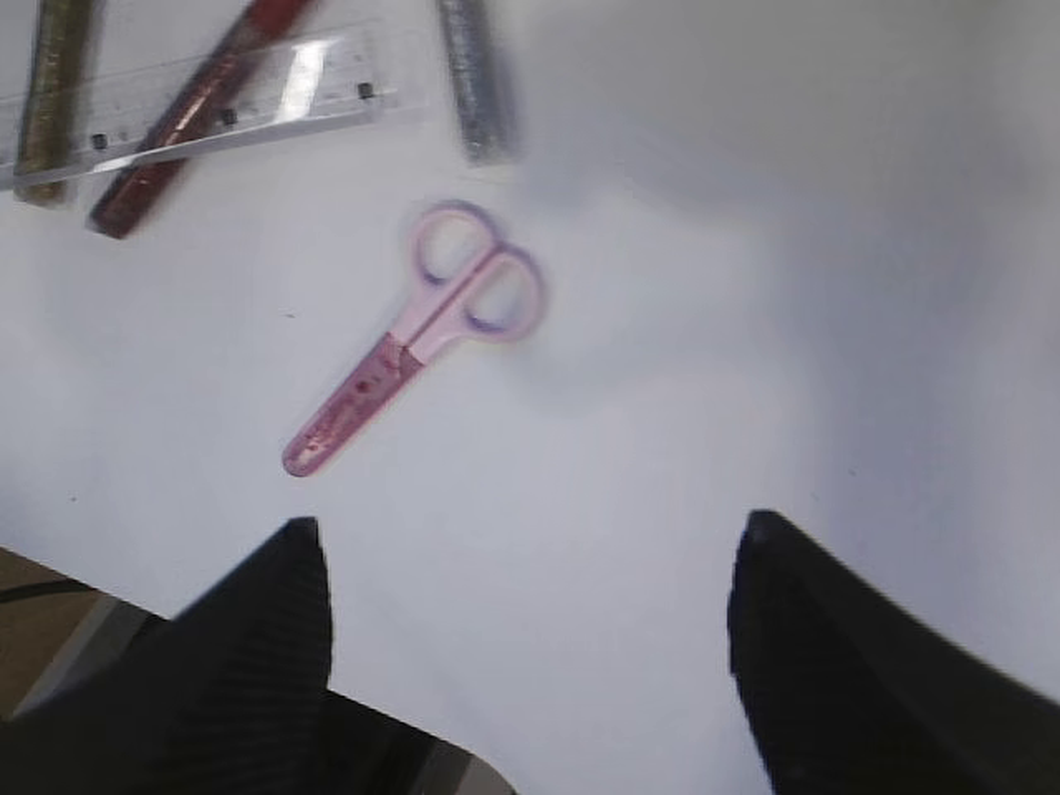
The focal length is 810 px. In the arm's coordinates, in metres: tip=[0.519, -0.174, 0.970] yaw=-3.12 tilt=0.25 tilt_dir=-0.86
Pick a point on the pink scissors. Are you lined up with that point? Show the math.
Pink scissors: pixel (424, 328)
Where the gripper would land: (594, 322)
Gap right in the picture ~ -0.061 m
Gap up in the picture ~ -0.003 m
Picture right, in the arm's axes = (cos(yaw), sin(yaw)) = (cos(-3.12), sin(-3.12)) = (-1.000, -0.022)
Picture up, in the arm's axes = (-sin(yaw), cos(yaw)) = (0.022, -1.000)
Move = gap right * picture right + gap up * picture up = -0.061 * (-1.000, -0.022) + (-0.003) * (0.022, -1.000) = (0.061, 0.004) m
Target = tip + move = (0.519, -0.174) + (0.061, 0.004) = (0.580, -0.170) m
Length of the move = sqrt(0.061**2 + 0.004**2) = 0.061 m
Lined up (within 0.02 m)? 0.061 >= 0.02, so no
